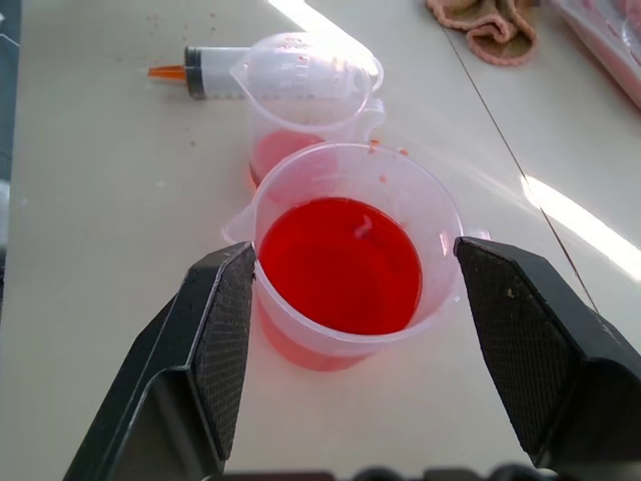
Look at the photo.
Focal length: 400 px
How far apart are the syringe at (x=200, y=73) and the spot at (x=259, y=207) in real space, point to point (cm)? A rough figure will do. Number only. -> 17
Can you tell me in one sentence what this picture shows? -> A gripper with two black jaws is positioned around a translucent plastic cup of red liquid on a pale surface, with another cup and a syringe with an orange tip behind it.
From this vantage point, how far off is the spot at (x=356, y=276) (cm)? A rough figure will do. Number only. -> 22
What's the camera's distance to the syringe at (x=200, y=73) (cm)? A rough figure will do. Number only. -> 29
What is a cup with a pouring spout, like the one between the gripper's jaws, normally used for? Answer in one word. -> Pouring
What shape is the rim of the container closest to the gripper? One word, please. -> Round
Work out whether the spot at (x=559, y=387) or the spot at (x=259, y=207) is the more distant one. -> spot at (x=259, y=207)
